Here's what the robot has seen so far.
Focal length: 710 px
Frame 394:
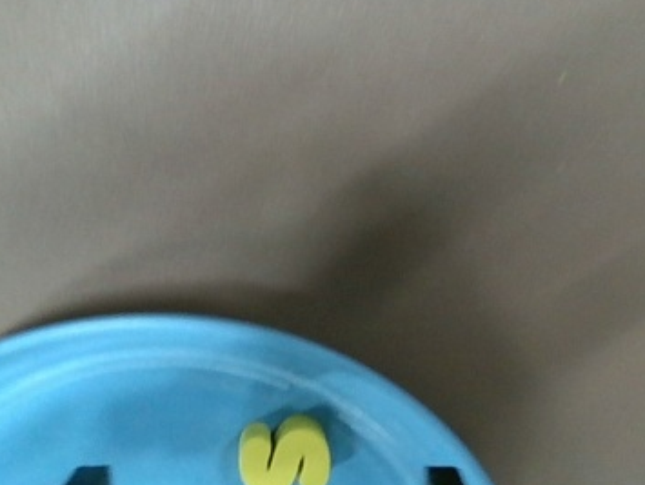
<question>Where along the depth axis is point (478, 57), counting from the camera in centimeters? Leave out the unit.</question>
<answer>17.8</answer>
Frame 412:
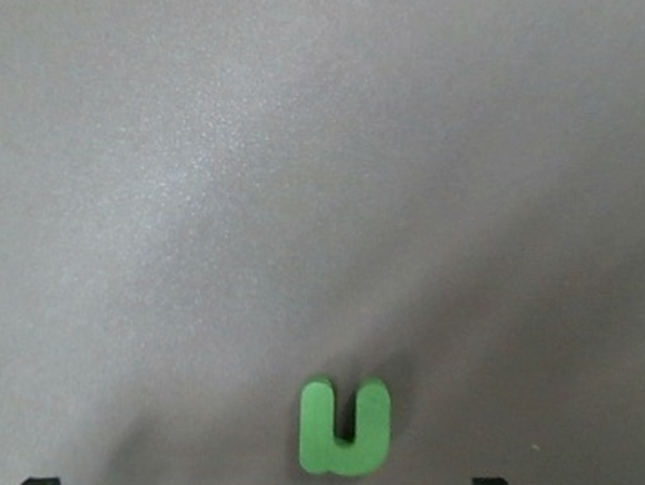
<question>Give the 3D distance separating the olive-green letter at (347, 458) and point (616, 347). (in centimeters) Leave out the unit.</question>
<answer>7.8</answer>
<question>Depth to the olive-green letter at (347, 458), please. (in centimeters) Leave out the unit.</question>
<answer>18.5</answer>
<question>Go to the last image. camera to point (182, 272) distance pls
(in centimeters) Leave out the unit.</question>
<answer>19.0</answer>
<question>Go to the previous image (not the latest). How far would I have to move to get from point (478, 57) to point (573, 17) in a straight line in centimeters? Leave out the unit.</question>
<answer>2.6</answer>
